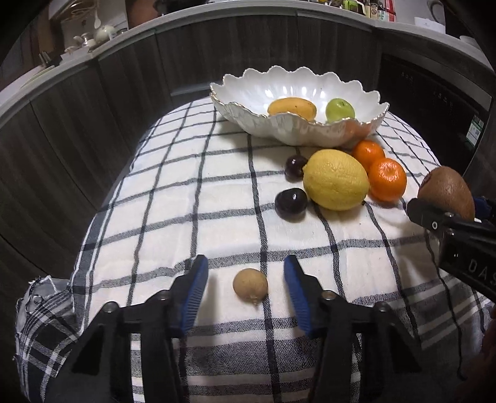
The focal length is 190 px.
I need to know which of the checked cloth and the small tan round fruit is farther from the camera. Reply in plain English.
When the checked cloth and the small tan round fruit are compared by camera distance, the farther is the checked cloth.
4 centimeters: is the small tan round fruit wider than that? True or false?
false
